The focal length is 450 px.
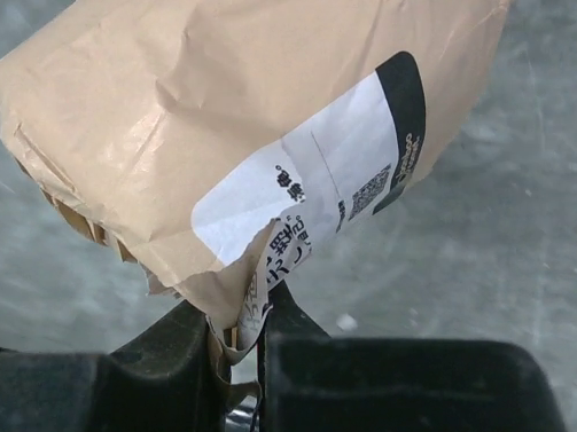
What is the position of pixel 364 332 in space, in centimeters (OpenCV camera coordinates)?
(5.0, 7.8, 30.2)

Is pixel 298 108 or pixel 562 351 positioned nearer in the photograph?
pixel 298 108

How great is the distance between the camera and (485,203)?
290 millimetres

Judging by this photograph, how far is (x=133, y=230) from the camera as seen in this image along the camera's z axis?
0.084 meters

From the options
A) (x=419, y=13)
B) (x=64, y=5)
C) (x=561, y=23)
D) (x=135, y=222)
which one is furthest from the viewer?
(x=64, y=5)

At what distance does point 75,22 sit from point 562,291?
0.983 ft

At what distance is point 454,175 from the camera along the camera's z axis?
29.2cm

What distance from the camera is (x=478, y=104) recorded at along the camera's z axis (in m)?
0.290

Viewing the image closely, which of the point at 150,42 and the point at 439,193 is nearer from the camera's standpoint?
the point at 150,42

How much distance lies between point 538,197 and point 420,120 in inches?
8.31

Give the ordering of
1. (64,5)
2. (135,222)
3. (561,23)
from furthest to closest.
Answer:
1. (64,5)
2. (561,23)
3. (135,222)

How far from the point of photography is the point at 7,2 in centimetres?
34.1

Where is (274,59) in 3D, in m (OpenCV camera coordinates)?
(-0.003, -0.033, 0.096)

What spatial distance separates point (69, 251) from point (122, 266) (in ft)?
0.149

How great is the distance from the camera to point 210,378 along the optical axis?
0.301 feet

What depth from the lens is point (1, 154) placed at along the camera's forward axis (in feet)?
1.125

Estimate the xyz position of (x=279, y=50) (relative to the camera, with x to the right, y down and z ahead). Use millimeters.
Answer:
(-2, -35, 96)

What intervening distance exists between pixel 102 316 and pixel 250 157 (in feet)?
0.947

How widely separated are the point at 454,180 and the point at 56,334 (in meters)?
0.311

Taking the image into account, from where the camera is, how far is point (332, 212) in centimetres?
10.9

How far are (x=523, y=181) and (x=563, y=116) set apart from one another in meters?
0.046

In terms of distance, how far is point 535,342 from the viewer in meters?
0.286

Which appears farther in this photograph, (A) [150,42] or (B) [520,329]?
(B) [520,329]
